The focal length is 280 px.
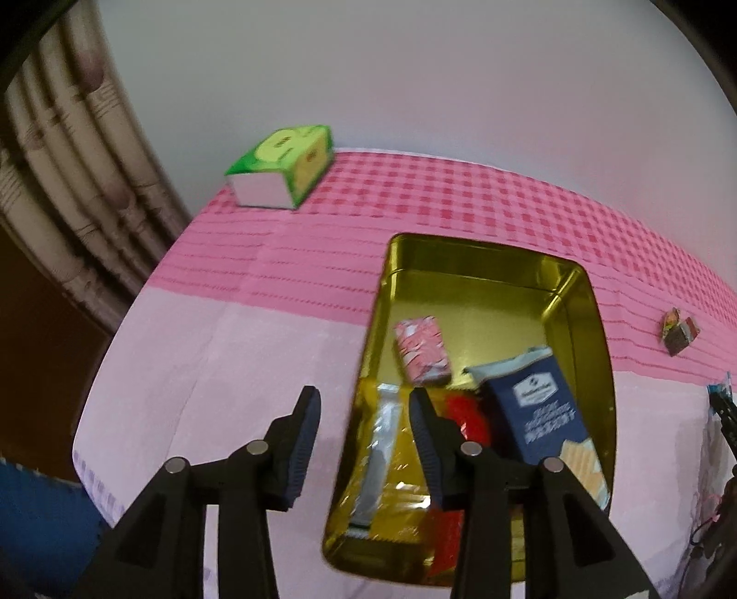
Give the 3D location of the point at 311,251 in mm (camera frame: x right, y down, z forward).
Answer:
(-54, -69, 283)

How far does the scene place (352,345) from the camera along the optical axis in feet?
0.740

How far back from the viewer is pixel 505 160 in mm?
332

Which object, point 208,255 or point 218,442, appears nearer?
point 218,442

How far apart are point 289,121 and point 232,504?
51.0 cm

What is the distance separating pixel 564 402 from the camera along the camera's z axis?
0.129 meters

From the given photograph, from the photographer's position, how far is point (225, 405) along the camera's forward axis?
0.675 ft

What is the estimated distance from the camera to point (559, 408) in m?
0.127

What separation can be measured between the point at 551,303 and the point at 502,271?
0.061m

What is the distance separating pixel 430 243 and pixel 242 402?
0.199 metres

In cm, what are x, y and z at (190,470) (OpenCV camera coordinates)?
(-5.1, 4.5, 6.2)

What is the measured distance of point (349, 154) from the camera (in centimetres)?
38.9

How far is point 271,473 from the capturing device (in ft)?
0.229

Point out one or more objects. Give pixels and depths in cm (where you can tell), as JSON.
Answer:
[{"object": "pink-and-white patterned packet", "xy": [422, 350], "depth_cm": 18.9}, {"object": "silver-and-yellow packet", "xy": [385, 456], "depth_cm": 13.9}, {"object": "small dark snack block", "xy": [680, 331]}, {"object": "red wrapper", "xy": [468, 415], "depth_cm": 14.2}, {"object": "green tissue box", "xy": [281, 166], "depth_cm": 27.7}, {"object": "pink tablecloth", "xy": [277, 285], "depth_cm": 26.4}]

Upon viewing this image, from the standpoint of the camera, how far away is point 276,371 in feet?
0.718

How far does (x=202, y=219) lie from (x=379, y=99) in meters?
0.309

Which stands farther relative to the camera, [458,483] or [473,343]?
[473,343]

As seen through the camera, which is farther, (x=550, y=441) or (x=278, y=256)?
(x=278, y=256)
